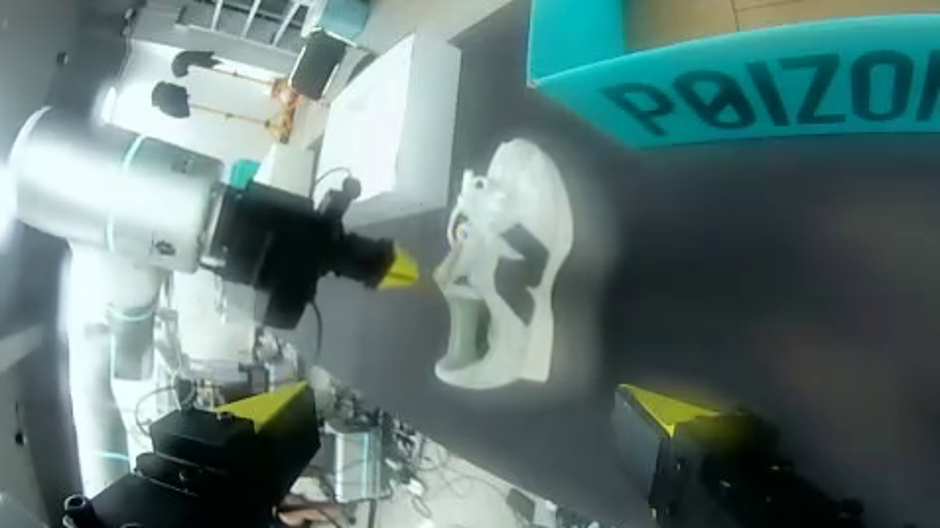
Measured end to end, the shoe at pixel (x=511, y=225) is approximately two hundred eighty-four millimetres.
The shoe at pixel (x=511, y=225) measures one hundred seventeen millimetres across.
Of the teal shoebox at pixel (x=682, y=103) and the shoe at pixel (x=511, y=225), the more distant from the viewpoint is the shoe.
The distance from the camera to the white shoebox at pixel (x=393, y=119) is six hundred twenty-nine millimetres.
